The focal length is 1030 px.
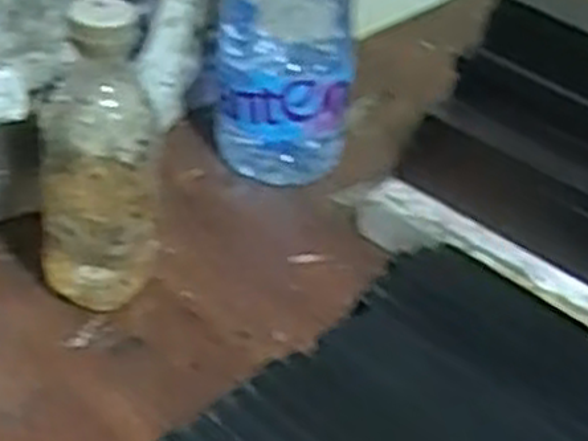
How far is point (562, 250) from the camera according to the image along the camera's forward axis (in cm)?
70.3

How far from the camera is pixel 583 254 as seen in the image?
0.695 m

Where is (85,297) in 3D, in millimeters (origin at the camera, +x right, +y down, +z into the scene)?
(-142, 52, 703)

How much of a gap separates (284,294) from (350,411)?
0.456ft

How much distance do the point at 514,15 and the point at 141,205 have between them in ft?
0.870

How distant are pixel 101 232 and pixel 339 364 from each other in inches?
6.83

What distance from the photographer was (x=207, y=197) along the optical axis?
81.1cm

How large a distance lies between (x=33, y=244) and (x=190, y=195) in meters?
0.130

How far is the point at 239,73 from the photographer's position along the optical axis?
0.798 m

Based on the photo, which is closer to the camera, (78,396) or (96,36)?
(96,36)

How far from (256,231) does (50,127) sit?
7.80 inches

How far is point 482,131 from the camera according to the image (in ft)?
2.283

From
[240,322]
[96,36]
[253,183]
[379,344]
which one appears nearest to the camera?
[96,36]

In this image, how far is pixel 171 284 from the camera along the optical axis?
2.332 feet

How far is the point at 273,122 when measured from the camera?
773mm

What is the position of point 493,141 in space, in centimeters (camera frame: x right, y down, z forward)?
(13.4, -5.4, 69.4)

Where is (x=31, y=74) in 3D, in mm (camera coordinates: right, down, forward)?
(-214, -118, 832)

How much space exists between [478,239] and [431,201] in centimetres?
4.5

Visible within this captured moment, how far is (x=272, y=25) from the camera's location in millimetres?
754

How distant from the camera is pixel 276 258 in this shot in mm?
743

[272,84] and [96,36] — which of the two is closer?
[96,36]

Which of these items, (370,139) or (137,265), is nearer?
(137,265)

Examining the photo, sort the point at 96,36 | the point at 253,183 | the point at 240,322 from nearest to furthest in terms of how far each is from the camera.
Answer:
the point at 96,36 < the point at 240,322 < the point at 253,183
